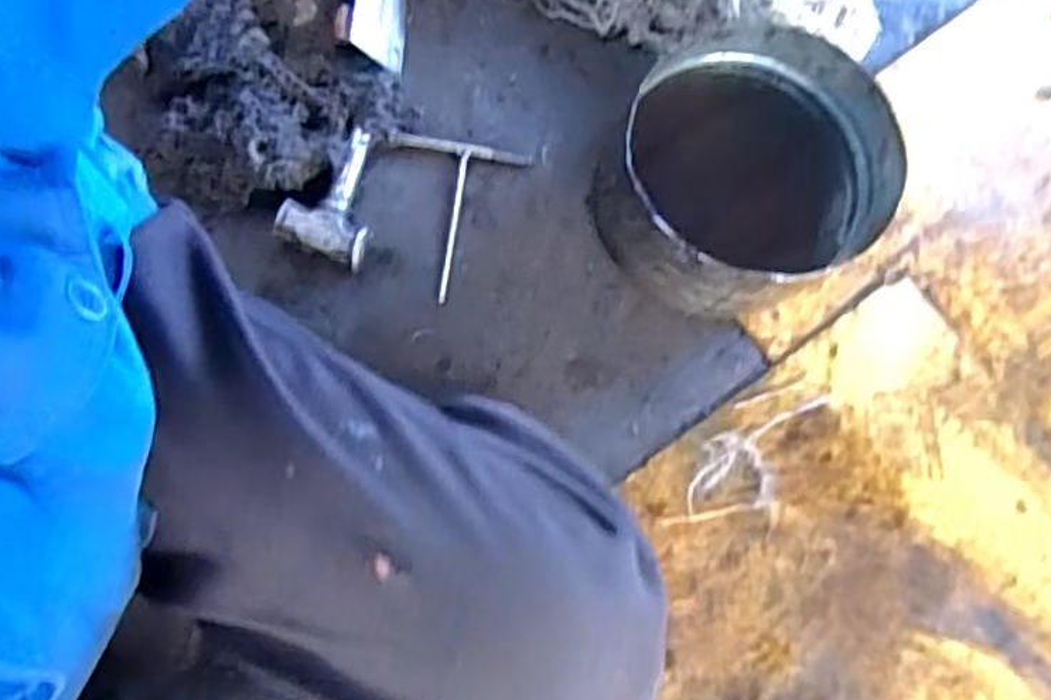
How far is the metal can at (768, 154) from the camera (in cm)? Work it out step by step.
Edges: (592, 185), (906, 183)
Real span parallel to the image plane ~ 31.3 cm
Span in pixels = sqrt((906 - 592)**2 + (185 - 183)**2) = 314 px
Focal length ~ 860 px
Depth = focal length * real span / span in pixels = 860 * 31.3 / 314 = 85.7 cm
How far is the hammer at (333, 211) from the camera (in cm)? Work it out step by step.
Edges: (355, 130), (354, 272)
Real span parallel to the image plane ~ 15.0 cm
Span in pixels = sqrt((355 - 354)**2 + (272 - 130)**2) = 142 px
Depth = focal length * real span / span in pixels = 860 * 15.0 / 142 = 90.8 cm
